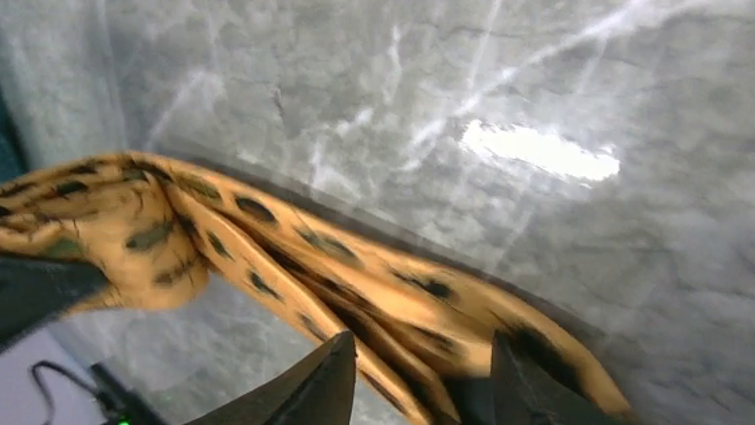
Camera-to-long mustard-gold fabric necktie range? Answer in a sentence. The long mustard-gold fabric necktie sits about 22.7cm away.
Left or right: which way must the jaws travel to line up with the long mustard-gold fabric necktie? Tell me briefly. Left, that's it.
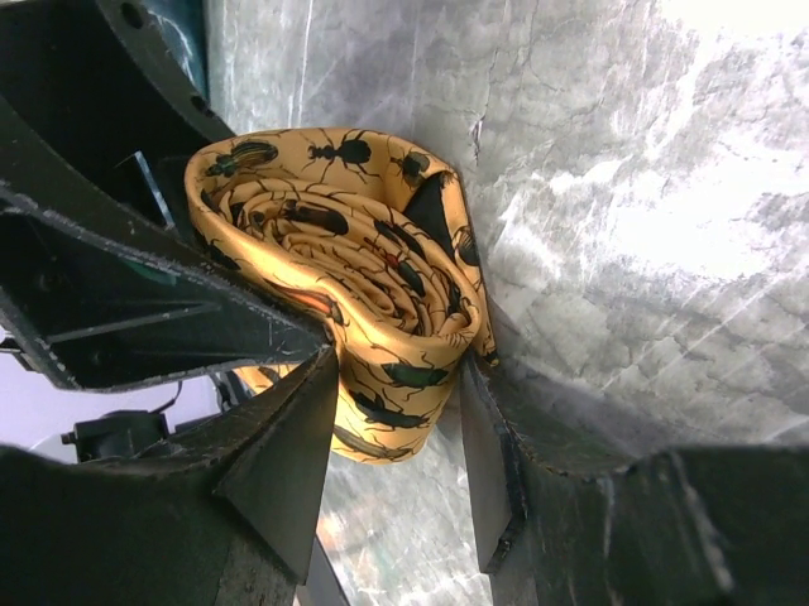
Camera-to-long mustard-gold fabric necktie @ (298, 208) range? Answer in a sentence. The long mustard-gold fabric necktie sits about 14.7cm away.
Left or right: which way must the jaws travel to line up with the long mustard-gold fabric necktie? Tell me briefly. Left, that's it.
